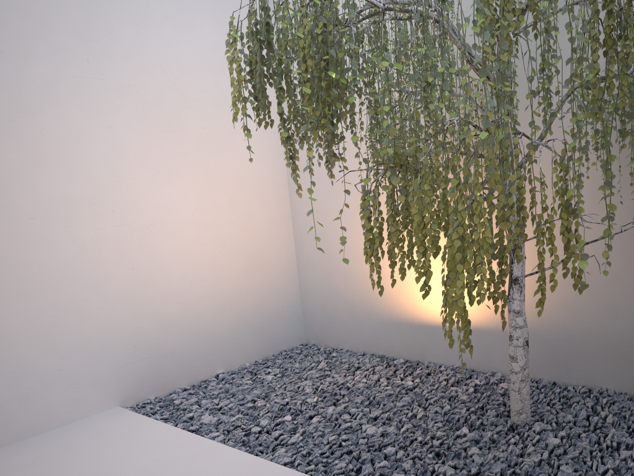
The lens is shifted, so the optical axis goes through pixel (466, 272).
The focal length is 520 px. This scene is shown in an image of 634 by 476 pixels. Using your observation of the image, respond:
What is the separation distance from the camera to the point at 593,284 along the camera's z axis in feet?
9.80

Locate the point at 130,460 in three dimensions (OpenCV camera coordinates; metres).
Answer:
(-1.62, 0.92, 2.57)

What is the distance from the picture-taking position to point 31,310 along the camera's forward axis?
2898 mm

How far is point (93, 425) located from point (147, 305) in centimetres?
77

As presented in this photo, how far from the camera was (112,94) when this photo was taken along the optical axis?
3184mm

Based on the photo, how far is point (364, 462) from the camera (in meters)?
2.46

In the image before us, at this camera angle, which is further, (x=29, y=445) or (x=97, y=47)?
(x=97, y=47)

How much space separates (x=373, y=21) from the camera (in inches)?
92.2

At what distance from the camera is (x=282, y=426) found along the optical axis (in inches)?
114

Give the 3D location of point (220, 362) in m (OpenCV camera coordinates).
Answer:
(-1.79, 0.66, 3.85)

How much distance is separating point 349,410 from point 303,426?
0.27m

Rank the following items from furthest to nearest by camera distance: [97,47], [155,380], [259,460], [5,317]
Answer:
[155,380], [97,47], [5,317], [259,460]

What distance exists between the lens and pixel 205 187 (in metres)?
3.70

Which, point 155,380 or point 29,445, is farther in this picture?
point 155,380

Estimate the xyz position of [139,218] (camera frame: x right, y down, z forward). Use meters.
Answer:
(-2.09, -0.35, 3.34)

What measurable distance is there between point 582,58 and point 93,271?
309cm

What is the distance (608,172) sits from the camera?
6.41 feet

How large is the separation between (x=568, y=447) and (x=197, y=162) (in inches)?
122

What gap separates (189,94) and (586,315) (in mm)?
3058

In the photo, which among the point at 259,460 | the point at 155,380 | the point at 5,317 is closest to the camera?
the point at 259,460

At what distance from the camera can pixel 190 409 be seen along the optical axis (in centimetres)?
322

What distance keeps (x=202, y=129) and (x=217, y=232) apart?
73cm

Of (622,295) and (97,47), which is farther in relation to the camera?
(97,47)
